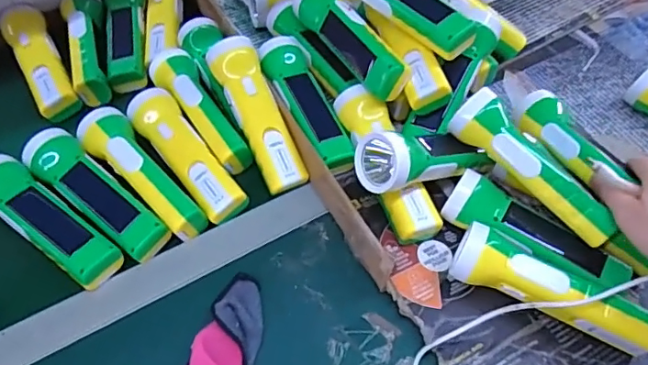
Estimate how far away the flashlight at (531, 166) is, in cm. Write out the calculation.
Opposite edges: (462, 104), (603, 244)
Physical size ≈ 17.5 cm
Size in the image = √((603 − 462)² + (244 − 104)²) = 199 px
Focal length ≈ 530 px
Depth = focal length × physical size / size in the image = 530 × 17.5 / 199 = 46.6 cm
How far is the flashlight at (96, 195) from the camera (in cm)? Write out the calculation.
Opposite edges: (32, 137), (162, 247)
Physical size ≈ 16.4 cm
Size in the image = √((162 − 32)² + (247 − 137)²) = 170 px
Depth = focal length × physical size / size in the image = 530 × 16.4 / 170 = 51.1 cm
